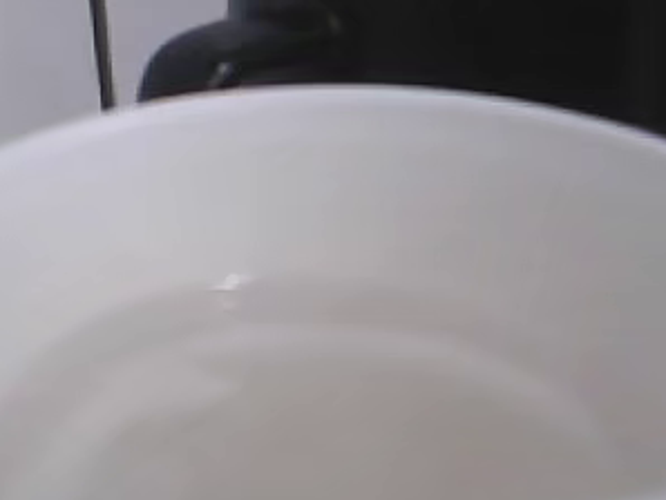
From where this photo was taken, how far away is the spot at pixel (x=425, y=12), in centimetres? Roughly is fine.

From the viewpoint of this photo, the spot at pixel (x=425, y=12) is 16 centimetres away.

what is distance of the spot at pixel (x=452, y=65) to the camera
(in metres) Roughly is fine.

The spot at pixel (x=452, y=65) lies at roughly 0.17 metres from the camera.

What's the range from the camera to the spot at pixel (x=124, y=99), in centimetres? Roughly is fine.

The spot at pixel (x=124, y=99) is at a depth of 34 centimetres.

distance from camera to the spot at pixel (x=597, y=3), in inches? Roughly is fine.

The spot at pixel (x=597, y=3) is at a depth of 7 inches.

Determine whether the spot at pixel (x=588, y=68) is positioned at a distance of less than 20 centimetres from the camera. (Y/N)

Y.

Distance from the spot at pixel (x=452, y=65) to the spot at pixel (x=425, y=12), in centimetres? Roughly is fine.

In the real scene, the spot at pixel (x=425, y=12) and the spot at pixel (x=452, y=65) are separated by 1 centimetre, point to point.

